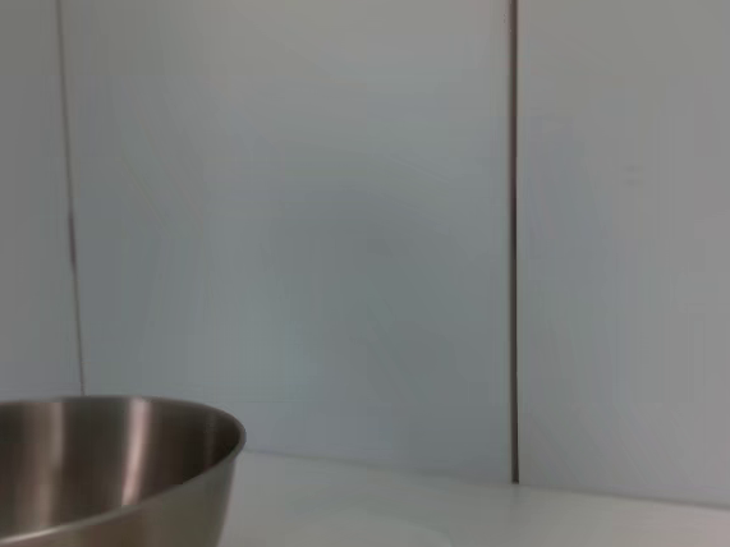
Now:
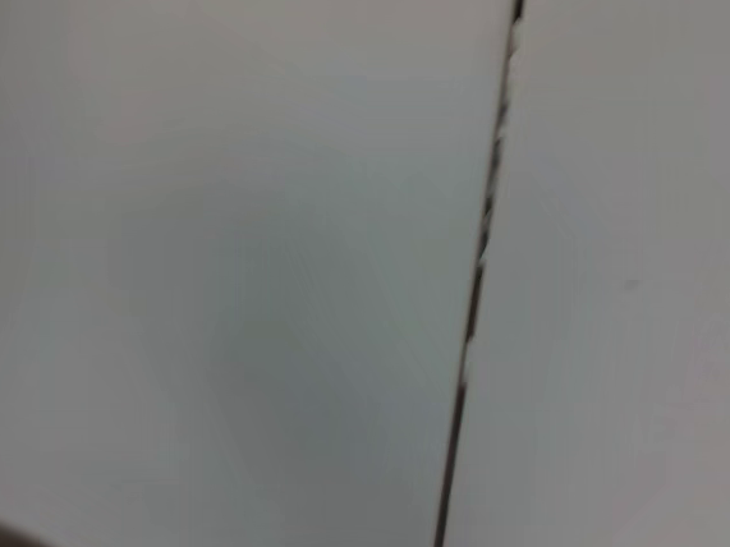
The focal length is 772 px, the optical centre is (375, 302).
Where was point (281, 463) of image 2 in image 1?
[396, 345]
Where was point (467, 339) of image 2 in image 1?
[514, 229]
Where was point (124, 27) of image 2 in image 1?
[230, 44]
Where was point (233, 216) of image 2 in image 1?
[329, 169]
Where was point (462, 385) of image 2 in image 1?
[516, 265]
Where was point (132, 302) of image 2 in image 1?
[274, 246]
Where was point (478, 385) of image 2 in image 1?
[529, 263]
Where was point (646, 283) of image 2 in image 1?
[648, 156]
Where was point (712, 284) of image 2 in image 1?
[703, 146]
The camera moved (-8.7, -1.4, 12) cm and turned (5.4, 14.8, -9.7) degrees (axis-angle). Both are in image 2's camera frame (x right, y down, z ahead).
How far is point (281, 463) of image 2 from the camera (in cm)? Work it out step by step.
Same point in image 1: (396, 345)
Lens distortion: small
Corrected for the turn = (396, 345) rotated by (-5.4, -14.8, 9.7) degrees = (179, 407)
Disparity in x = 179 - 281 = -102 px
Pixels from centre = 179 - 375 = -196 px
Depth = (focal length * move right - pixels from centre * move ahead) / disparity = (772 * (-8.7) - (-196) * 12) / (-102) = (-6716.4 - (-2352)) / (-102) = -4364.4 / (-102) = 42.8 cm
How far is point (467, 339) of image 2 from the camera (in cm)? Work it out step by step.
Same point in image 1: (514, 229)
Lens distortion: small
Corrected for the turn = (514, 229) rotated by (-5.4, -14.8, 9.7) degrees = (318, 310)
Disparity in x = 318 - 467 = -149 px
Pixels from centre = 318 - 375 = -57 px
Depth = (focal length * move right - pixels from centre * move ahead) / disparity = (772 * (-8.7) - (-57) * 12) / (-149) = (-6716.4 - (-684)) / (-149) = -6032.4 / (-149) = 40.5 cm
